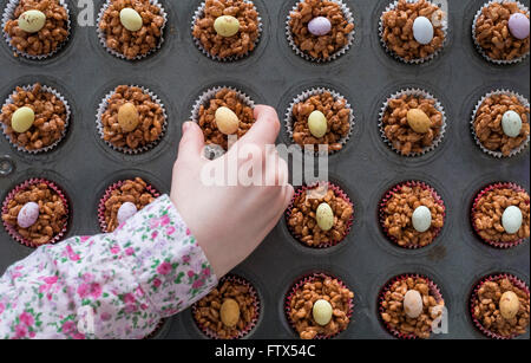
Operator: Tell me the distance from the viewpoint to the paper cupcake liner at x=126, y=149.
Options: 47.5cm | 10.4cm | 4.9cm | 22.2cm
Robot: 47.5cm
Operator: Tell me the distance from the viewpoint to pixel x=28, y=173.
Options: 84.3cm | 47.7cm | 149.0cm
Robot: 47.7cm
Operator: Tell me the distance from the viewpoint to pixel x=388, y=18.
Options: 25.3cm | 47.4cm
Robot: 47.4cm
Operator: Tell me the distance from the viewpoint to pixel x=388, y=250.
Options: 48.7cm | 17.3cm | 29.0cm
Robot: 48.7cm
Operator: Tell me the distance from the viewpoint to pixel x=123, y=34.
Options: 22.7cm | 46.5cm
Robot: 46.5cm
